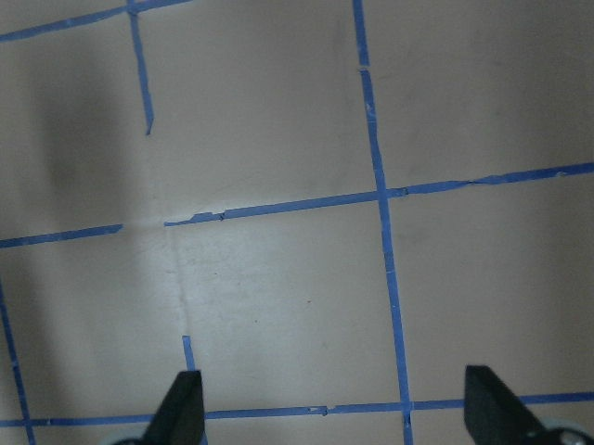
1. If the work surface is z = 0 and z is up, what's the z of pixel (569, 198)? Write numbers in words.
zero centimetres
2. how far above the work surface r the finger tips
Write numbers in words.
thirty-two centimetres
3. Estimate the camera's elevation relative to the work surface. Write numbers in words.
forty-seven centimetres
